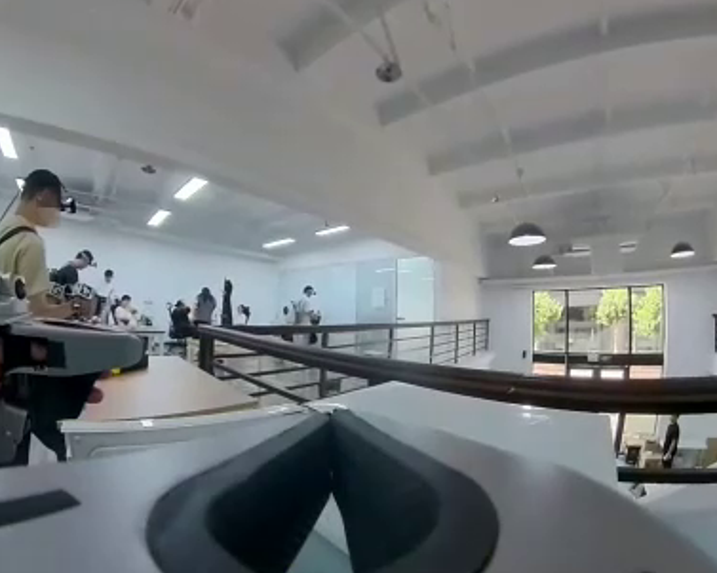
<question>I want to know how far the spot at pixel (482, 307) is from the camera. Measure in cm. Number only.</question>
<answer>583.3</answer>
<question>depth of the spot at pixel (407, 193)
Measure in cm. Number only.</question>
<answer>418.0</answer>
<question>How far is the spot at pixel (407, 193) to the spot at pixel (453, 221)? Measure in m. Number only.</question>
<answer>1.579</answer>
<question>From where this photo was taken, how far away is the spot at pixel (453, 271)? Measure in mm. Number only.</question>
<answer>5477</answer>
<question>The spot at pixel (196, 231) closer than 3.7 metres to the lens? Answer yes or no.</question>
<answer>no</answer>
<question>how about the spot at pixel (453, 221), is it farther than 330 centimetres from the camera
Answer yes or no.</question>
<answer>yes</answer>
